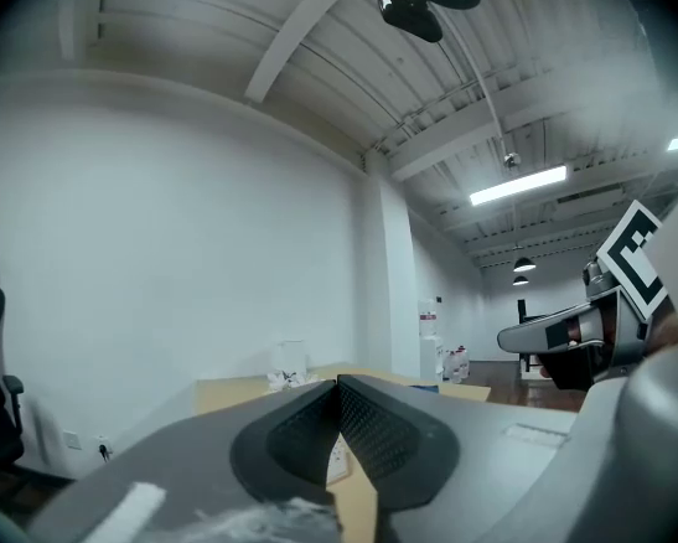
which is deeper the spot at pixel (439, 340) or the spot at pixel (396, 368) It would be the spot at pixel (439, 340).
Need the farther of the spot at pixel (187, 329) and the spot at pixel (218, 239) from the camera. The spot at pixel (218, 239) is the farther one.
Of the spot at pixel (389, 177) and the spot at pixel (308, 259), which is a longer way from the camera? The more distant is the spot at pixel (389, 177).
